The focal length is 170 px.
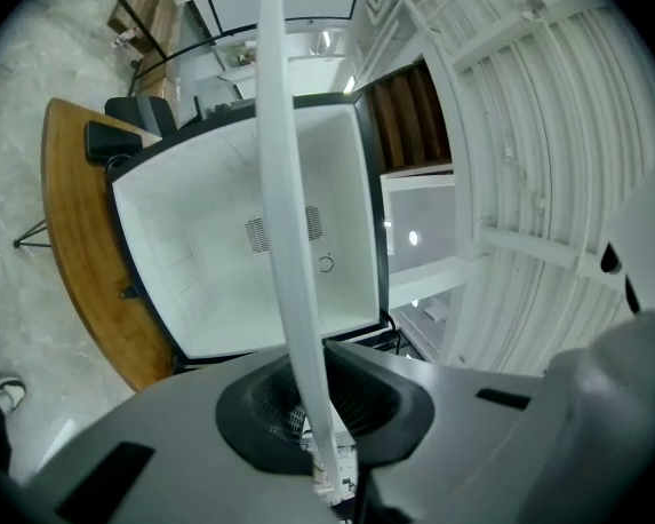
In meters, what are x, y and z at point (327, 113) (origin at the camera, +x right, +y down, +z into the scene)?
(0.002, -0.218, 0.209)

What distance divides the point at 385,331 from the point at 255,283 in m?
0.370

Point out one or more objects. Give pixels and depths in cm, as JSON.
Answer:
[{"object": "shelf", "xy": [412, 117], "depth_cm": 151.2}]

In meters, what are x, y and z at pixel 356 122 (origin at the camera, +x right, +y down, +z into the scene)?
(0.043, -0.201, 0.210)

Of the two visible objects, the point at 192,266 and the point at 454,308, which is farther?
the point at 454,308

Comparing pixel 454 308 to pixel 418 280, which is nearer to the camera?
pixel 418 280

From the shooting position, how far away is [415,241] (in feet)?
17.739

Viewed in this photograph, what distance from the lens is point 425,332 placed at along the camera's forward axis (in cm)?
568.2

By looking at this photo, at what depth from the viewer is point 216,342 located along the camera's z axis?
319 mm

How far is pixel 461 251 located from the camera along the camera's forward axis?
153.1 centimetres

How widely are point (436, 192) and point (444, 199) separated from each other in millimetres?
298

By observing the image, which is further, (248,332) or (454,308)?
(454,308)

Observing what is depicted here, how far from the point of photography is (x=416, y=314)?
6.099m

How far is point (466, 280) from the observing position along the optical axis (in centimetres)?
150.1

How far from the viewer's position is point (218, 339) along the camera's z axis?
328 millimetres

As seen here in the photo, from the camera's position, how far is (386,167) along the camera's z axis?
2018mm

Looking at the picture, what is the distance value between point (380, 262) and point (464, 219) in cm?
170.7

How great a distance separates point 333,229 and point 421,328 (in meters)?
7.005
